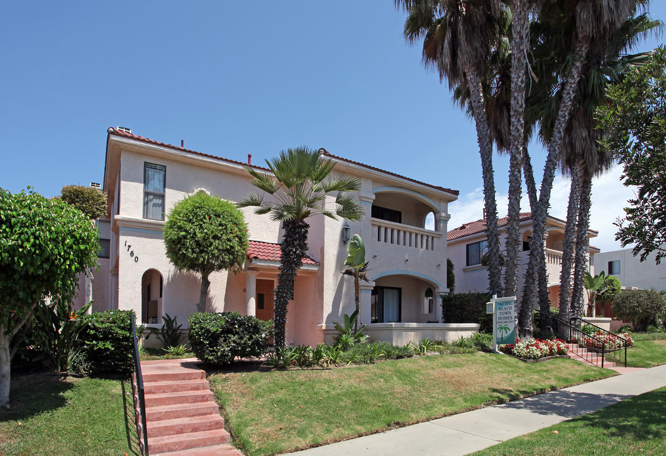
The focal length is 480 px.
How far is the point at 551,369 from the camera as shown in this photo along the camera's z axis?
45.5 ft

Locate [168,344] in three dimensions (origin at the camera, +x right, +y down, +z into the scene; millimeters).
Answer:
(-4541, 3235, 13219)

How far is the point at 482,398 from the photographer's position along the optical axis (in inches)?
421

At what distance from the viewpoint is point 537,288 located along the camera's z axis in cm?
1953

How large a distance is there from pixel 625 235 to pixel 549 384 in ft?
14.1

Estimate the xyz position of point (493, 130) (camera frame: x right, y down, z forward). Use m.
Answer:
(6.91, -4.18, 20.52)

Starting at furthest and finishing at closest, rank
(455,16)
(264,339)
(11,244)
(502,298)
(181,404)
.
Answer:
(455,16) > (502,298) > (264,339) > (181,404) > (11,244)

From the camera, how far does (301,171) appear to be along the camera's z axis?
1166cm

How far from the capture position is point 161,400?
345 inches

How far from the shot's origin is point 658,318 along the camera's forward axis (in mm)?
25688

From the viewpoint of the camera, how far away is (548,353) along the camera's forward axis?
15.2 m

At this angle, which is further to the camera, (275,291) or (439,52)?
(439,52)

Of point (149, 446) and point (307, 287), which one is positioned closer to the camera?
point (149, 446)

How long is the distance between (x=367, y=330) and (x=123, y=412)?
847 cm

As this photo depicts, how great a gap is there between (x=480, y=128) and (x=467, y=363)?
957cm

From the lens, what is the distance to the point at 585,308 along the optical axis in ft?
91.7

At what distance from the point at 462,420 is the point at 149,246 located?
32.5 ft

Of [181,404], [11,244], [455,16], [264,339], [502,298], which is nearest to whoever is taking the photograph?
[11,244]

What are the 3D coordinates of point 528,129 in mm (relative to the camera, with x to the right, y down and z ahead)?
(8233, -4157, 20156)

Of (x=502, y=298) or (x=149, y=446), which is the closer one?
(x=149, y=446)

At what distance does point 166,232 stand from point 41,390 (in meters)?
5.79

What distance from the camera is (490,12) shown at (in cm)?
1783

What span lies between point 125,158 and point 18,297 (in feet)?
24.9
